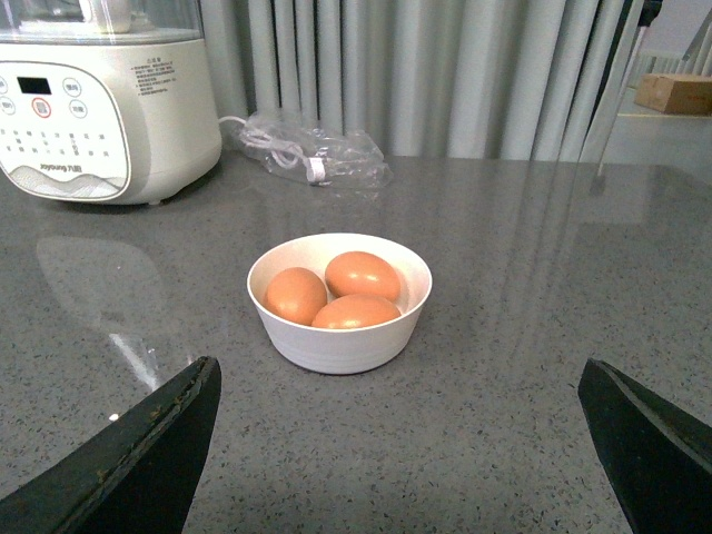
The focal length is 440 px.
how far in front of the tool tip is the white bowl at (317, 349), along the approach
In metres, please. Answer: 0.121
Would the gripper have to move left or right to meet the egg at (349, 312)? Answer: left
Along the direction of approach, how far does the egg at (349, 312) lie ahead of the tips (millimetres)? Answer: 137
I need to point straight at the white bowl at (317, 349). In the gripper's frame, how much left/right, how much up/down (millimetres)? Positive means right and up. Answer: [-31, -95]
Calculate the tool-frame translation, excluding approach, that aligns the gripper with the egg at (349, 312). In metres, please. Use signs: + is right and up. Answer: [-0.013, -0.080]
